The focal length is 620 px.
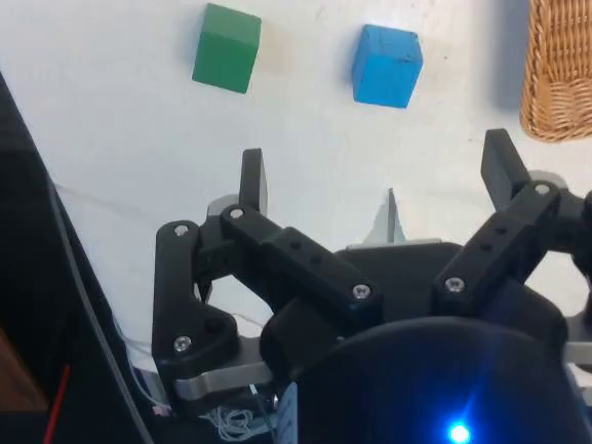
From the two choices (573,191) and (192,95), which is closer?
(192,95)

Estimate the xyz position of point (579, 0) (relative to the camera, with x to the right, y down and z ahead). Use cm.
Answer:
(23.8, -18.6, 53.3)

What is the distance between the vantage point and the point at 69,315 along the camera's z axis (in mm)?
1707

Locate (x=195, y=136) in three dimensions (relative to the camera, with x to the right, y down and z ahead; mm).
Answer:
(-106, -89, 659)

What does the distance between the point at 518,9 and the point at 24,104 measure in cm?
47.7

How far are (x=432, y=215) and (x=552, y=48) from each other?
235mm

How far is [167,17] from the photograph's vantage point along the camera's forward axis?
56.8cm

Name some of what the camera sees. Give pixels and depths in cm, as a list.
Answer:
- blue cube (387, 66): 53.8 cm
- green cube (226, 49): 53.2 cm

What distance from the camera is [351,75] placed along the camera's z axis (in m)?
0.60

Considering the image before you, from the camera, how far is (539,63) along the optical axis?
20.37 inches

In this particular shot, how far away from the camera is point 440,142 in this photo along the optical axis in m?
0.66

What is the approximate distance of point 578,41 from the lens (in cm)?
55.8

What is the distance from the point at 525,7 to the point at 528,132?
10.8 centimetres

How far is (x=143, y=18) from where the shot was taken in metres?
0.57

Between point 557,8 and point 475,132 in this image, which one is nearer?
point 557,8

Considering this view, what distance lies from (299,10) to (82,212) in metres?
0.36

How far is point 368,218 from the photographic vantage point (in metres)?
0.74
